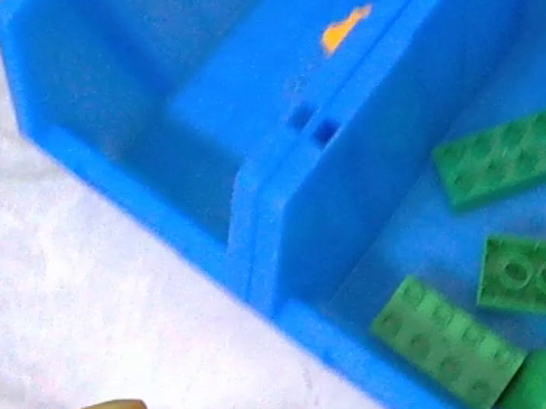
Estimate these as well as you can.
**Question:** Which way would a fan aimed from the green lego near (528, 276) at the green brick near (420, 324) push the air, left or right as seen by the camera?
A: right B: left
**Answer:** B

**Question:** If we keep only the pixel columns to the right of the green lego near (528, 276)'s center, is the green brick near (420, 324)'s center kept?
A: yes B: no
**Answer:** B

